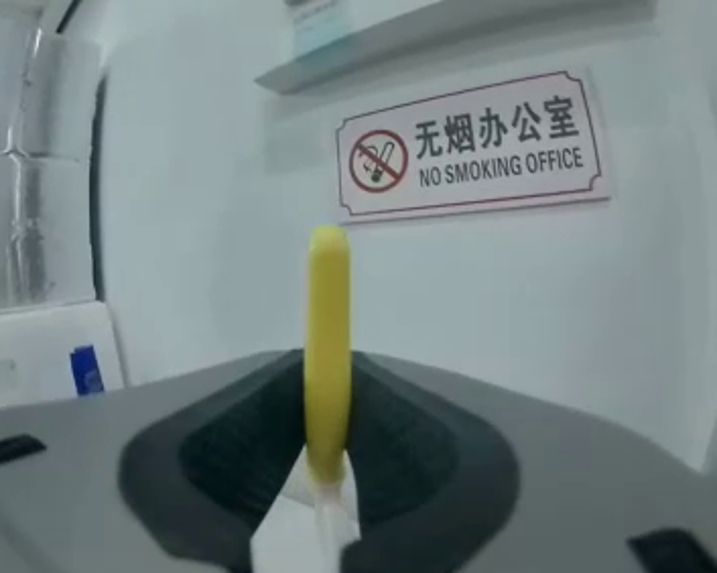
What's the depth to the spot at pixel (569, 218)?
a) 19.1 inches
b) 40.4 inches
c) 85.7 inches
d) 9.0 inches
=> d)
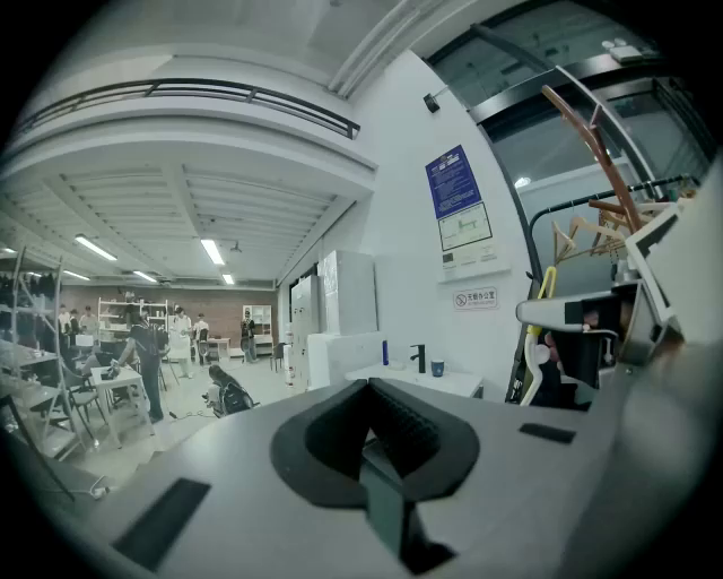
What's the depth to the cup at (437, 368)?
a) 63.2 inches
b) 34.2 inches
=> b)
